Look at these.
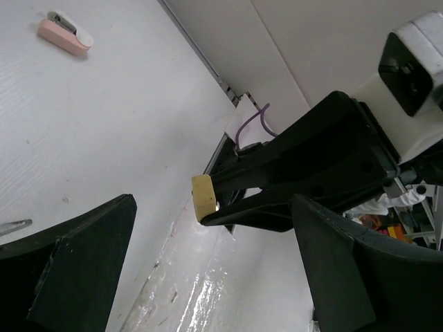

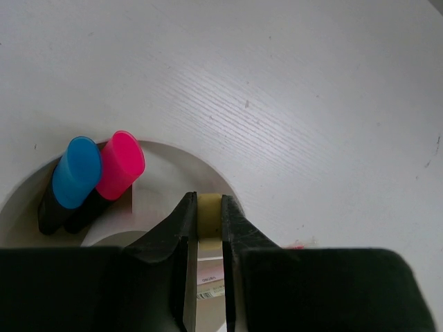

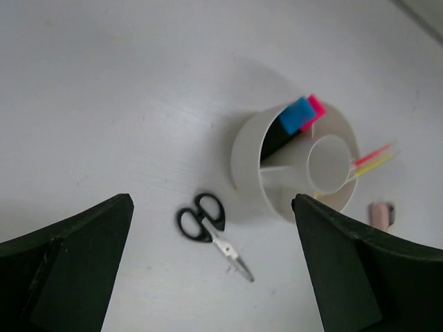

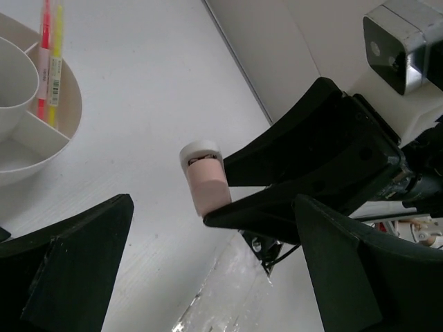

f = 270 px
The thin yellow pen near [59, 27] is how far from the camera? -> 25.2 cm
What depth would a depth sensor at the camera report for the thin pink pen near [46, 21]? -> 24.7 cm
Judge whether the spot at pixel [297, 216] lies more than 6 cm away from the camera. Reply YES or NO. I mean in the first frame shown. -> YES
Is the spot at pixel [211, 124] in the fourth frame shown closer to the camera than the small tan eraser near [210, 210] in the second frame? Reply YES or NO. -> NO
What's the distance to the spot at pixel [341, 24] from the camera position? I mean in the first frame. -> 61.3 cm
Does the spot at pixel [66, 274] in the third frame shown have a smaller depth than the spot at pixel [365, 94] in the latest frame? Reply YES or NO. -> YES
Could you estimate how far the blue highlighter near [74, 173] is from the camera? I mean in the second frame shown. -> 12.6 cm
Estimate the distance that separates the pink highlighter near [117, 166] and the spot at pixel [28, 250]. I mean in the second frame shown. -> 10.2 cm
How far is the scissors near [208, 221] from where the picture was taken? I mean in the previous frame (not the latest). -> 35.7 cm
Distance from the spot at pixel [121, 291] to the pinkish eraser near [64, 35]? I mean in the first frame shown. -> 36.5 cm
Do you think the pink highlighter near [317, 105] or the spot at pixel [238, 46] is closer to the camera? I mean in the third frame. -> the pink highlighter near [317, 105]
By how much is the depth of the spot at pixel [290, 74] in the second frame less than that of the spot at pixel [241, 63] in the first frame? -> 46.1 cm
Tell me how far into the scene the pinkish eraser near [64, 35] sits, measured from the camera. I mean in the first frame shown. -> 37.8 cm
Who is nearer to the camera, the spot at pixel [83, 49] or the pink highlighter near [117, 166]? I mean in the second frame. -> the pink highlighter near [117, 166]
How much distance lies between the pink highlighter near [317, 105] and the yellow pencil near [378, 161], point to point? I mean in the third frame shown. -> 11.1 cm
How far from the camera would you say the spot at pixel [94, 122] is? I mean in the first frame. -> 40.4 cm
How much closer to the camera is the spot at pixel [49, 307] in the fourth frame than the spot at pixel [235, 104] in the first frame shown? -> 67.7 cm
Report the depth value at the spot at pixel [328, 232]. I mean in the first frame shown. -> 9.6 cm
